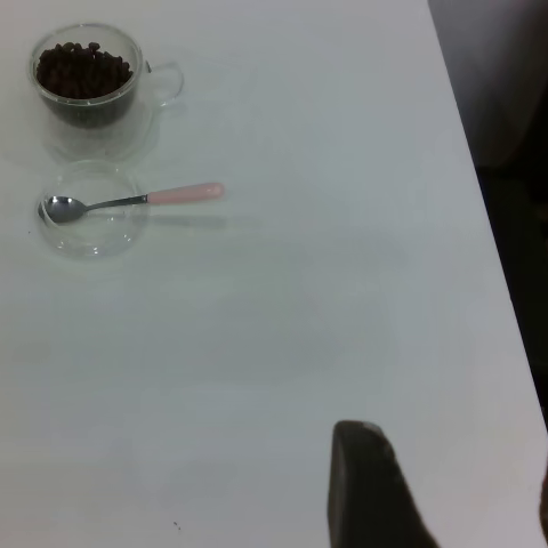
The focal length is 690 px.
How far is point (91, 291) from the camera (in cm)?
52.1
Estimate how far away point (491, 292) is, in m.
0.528
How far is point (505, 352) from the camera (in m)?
0.505
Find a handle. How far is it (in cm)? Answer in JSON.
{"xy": [208, 191], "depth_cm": 56.0}
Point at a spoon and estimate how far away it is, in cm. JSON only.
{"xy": [63, 210], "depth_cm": 55.2}
